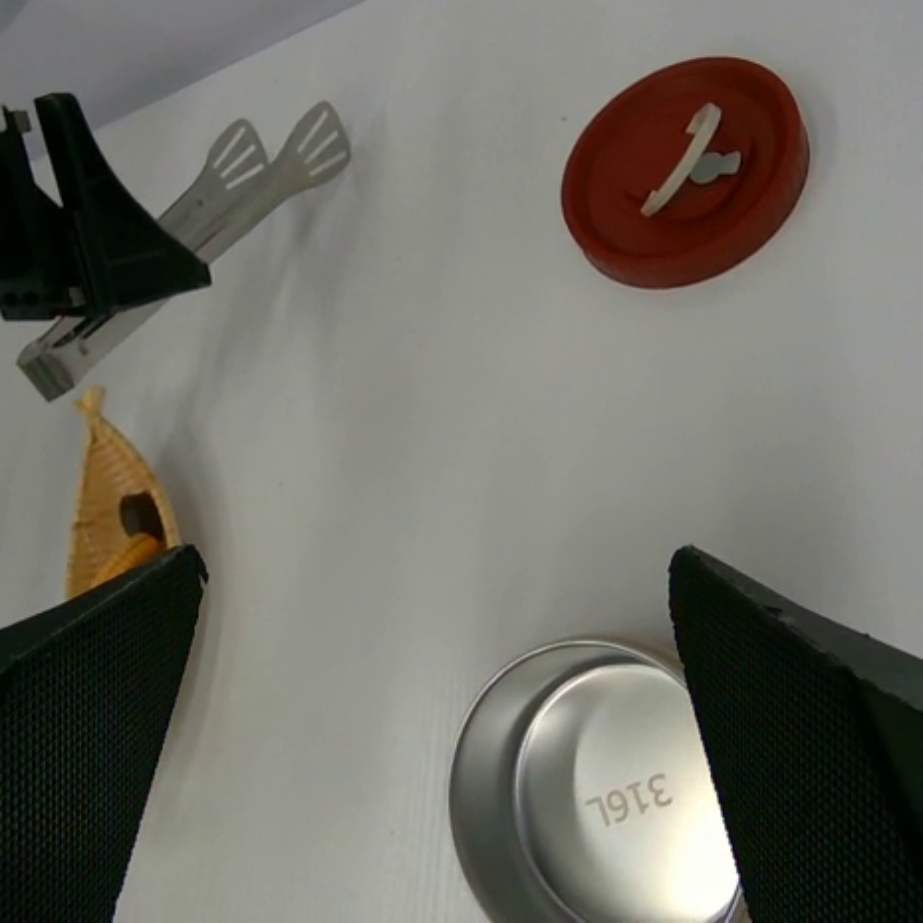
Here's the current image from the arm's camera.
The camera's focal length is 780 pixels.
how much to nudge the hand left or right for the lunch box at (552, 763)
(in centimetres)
right: 4.6cm
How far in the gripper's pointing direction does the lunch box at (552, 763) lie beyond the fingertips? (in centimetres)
2.6cm
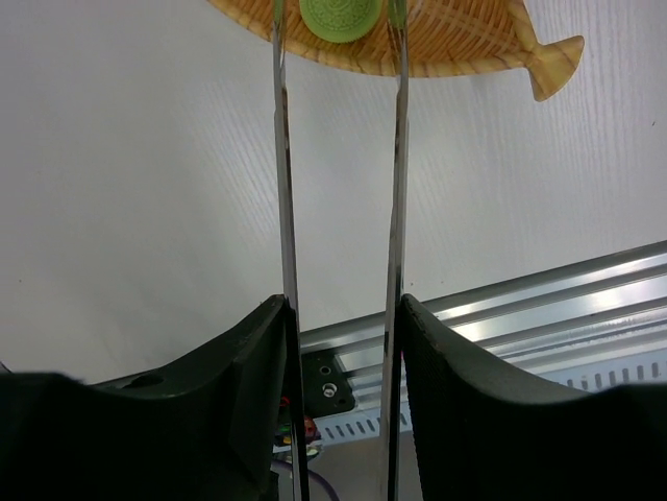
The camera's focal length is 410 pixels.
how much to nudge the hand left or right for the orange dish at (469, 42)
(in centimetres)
right: 6.7cm
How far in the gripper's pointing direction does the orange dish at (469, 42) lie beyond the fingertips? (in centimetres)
14.2cm
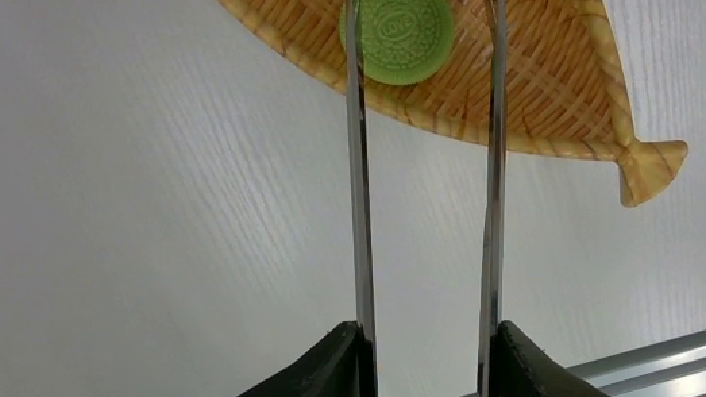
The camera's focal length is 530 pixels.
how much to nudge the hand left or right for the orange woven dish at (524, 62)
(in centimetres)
right: 4.0cm
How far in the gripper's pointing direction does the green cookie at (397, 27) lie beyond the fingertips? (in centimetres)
11.8cm
